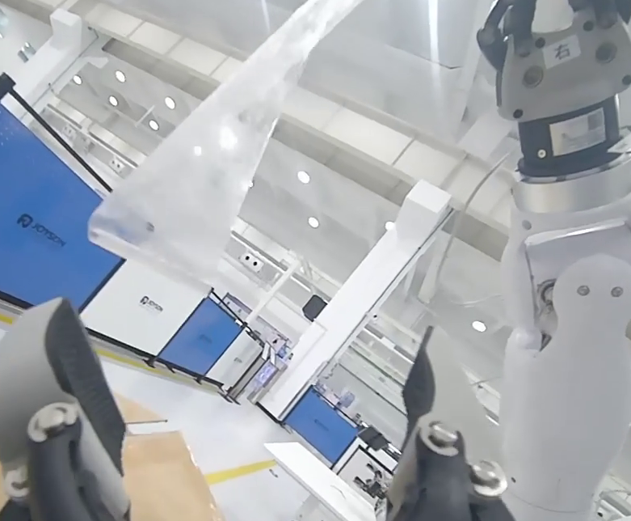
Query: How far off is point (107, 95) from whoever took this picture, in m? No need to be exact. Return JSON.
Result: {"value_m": 6.11}
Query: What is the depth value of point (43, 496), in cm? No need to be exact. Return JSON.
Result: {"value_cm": 6}
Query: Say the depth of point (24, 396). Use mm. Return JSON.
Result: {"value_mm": 71}
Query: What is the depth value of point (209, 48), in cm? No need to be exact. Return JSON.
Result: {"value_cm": 559}
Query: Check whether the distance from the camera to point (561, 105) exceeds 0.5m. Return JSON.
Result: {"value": false}
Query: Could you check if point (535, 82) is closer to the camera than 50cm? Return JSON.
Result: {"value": true}
